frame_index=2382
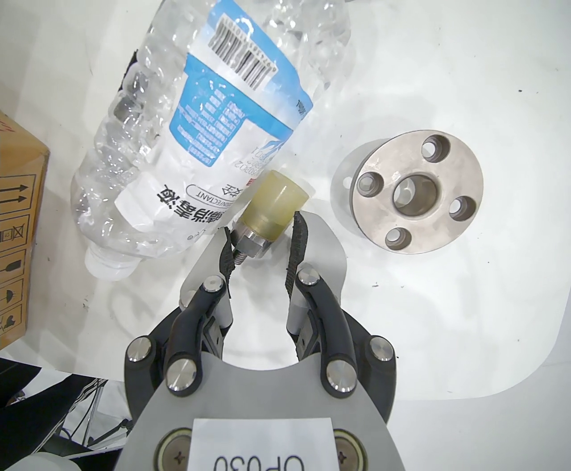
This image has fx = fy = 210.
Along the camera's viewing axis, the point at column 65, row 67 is 0.139 m out.
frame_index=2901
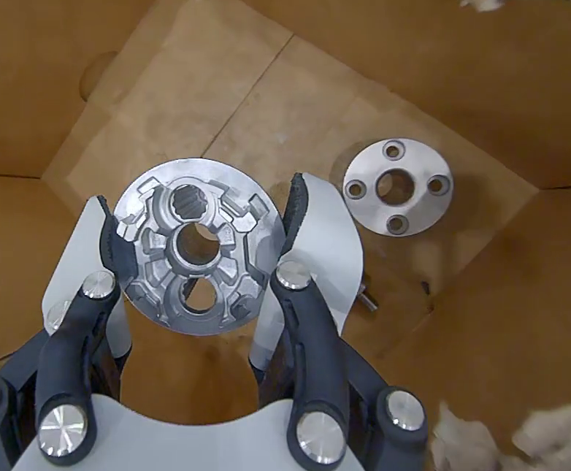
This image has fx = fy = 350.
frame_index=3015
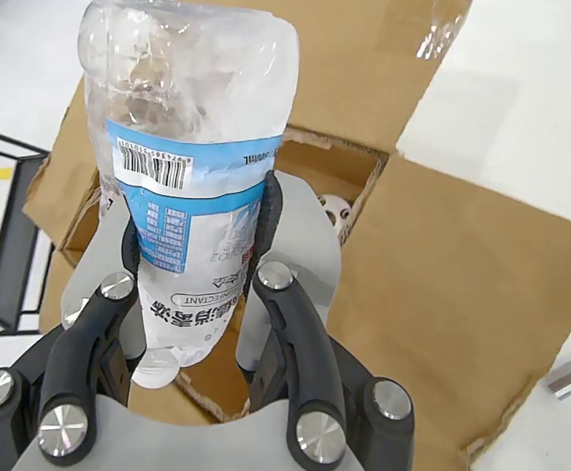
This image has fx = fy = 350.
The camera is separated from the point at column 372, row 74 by 0.249 m.
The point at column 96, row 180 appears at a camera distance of 0.385 m.
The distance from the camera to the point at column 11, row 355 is 1.858 m.
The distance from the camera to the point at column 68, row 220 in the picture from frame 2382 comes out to 0.175 m.
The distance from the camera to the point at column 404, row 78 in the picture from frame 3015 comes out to 0.240 m.
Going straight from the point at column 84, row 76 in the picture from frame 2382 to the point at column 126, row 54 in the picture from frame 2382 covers 0.039 m.
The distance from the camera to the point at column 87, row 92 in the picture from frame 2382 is 0.142 m.
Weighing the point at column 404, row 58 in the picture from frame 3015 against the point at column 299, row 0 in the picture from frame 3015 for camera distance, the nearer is the point at column 404, row 58 in the picture from frame 3015.
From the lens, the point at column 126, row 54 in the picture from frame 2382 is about 0.131 m away.
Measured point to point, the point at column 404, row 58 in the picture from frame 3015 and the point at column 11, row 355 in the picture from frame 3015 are 2.515 m apart.
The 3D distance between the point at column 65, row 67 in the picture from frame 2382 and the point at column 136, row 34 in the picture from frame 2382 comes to 0.065 m.
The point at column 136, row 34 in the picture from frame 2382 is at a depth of 0.126 m.
